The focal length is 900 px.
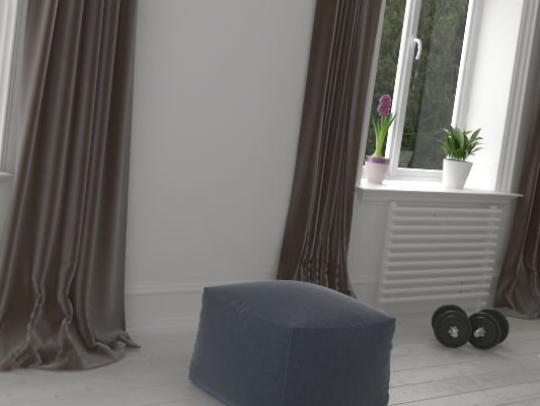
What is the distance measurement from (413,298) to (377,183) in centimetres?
64

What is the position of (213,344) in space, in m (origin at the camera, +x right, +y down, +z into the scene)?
(-0.20, 0.49, 3.16)

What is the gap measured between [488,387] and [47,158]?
204 centimetres

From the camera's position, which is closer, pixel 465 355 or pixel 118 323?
pixel 118 323

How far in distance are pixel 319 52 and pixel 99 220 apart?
136 cm

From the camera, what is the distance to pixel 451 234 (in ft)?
16.2

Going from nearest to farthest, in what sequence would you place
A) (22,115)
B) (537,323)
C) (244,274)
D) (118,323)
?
1. (22,115)
2. (118,323)
3. (244,274)
4. (537,323)

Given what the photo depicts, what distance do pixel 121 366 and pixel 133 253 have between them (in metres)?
0.55

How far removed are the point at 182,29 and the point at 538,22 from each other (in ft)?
8.14

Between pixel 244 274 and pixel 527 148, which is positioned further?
pixel 527 148

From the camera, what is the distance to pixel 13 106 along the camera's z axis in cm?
333

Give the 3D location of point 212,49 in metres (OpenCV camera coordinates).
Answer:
(-0.25, -0.67, 3.86)

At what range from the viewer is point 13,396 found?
9.81ft

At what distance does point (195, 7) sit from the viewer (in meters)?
3.76

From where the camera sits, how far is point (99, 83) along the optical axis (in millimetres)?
3388

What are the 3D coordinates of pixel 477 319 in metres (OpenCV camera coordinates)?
(0.99, 0.55, 4.42)

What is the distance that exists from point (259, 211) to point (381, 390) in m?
1.23

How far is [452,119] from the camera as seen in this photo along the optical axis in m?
5.49

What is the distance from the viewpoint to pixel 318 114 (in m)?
4.19

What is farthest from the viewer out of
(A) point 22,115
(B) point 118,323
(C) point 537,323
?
(C) point 537,323

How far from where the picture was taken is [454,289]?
503 cm

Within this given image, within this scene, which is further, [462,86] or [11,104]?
[462,86]

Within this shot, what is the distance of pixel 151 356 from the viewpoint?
3.60m
